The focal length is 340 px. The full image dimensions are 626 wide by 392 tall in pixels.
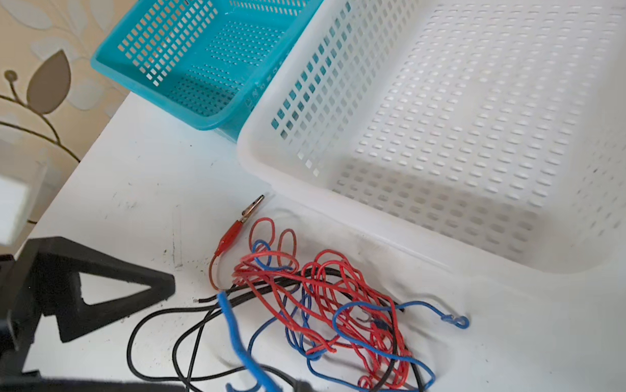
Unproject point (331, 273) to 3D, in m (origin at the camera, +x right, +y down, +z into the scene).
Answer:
(0.015, 0.066, 0.307)

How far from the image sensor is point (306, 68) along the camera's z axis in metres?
0.320

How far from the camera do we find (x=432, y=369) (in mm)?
256

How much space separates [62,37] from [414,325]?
27.45 inches

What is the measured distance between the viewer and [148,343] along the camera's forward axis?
355 millimetres

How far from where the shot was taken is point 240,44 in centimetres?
54.9

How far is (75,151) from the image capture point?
0.631 metres

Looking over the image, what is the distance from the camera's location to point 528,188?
0.941ft

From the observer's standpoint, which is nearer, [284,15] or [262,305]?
[262,305]

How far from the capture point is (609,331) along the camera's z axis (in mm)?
234

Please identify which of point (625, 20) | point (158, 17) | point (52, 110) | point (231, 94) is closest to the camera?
point (625, 20)

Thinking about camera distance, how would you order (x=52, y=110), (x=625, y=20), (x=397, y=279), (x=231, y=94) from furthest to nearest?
(x=52, y=110)
(x=231, y=94)
(x=625, y=20)
(x=397, y=279)

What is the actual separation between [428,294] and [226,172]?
272mm

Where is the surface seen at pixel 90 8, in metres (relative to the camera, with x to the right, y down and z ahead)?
(-0.407, -0.318, 0.602)

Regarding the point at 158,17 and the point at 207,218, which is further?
the point at 158,17

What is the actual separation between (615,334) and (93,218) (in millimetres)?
588

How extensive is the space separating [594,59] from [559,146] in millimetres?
87

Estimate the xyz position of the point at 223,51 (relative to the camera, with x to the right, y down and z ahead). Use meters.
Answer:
(-0.149, -0.221, 0.558)

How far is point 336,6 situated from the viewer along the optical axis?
0.332m

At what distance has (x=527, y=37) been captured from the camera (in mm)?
354

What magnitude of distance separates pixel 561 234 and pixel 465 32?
0.225 m

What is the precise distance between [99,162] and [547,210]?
0.612 m

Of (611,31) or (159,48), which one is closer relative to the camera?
(611,31)
